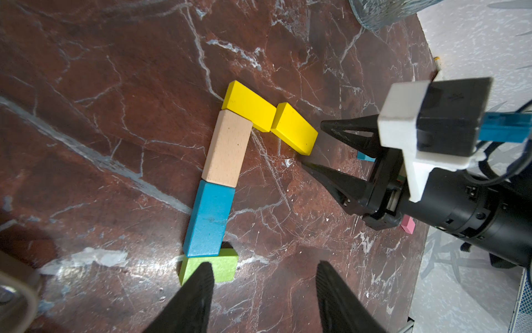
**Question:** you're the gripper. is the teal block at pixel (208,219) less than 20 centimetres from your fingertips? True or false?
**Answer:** True.

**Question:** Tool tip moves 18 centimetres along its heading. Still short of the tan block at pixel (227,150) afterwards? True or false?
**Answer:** False.

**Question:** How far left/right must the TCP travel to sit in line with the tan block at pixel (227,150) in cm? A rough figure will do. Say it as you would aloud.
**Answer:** Three centimetres to the left.

